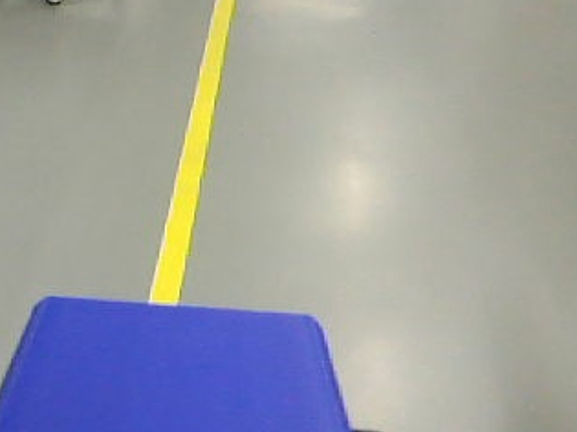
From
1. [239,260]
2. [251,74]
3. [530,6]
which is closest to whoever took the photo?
[239,260]

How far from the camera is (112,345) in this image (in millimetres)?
117

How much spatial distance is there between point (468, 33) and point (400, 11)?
0.220 meters

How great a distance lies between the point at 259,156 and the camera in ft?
6.816

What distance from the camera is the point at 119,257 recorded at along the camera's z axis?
1.722m

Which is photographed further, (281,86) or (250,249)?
(281,86)

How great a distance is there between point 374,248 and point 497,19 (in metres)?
1.291

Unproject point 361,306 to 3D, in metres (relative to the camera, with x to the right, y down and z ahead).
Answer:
(0.133, 0.168, 1.695)

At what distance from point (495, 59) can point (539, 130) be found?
391 mm

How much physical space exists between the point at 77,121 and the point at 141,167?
0.243 metres

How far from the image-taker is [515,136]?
2292mm

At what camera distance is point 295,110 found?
89.37 inches

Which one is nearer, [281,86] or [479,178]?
[479,178]

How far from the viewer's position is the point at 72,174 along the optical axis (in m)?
1.926

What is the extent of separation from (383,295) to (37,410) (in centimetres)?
164.4

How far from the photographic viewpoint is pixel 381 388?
1527 mm

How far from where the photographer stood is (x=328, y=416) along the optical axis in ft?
0.356

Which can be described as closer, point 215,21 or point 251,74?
point 251,74

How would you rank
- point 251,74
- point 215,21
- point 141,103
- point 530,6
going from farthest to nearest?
1. point 530,6
2. point 215,21
3. point 251,74
4. point 141,103

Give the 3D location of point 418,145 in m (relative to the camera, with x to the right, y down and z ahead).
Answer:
(0.299, -0.163, 2.197)

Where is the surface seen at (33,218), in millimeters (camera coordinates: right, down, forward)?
(-512, 4, 1783)

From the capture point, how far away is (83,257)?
1.708 meters

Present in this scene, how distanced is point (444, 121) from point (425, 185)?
0.309m
